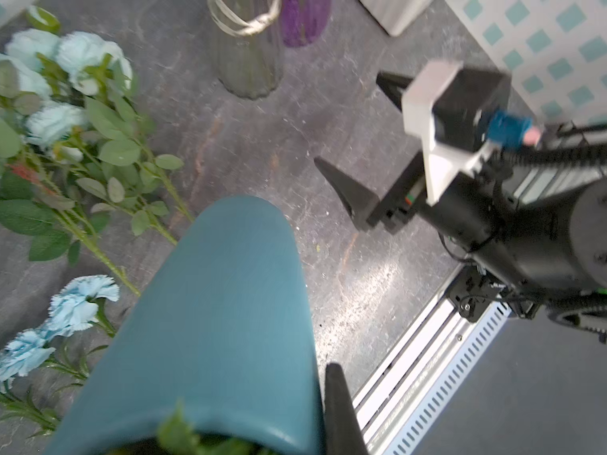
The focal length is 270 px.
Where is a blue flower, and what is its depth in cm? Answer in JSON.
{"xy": [25, 355], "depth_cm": 29.7}
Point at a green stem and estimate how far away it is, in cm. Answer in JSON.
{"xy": [65, 220], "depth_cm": 31.2}
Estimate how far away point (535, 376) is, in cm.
47.2
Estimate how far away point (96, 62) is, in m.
0.323
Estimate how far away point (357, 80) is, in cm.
44.8
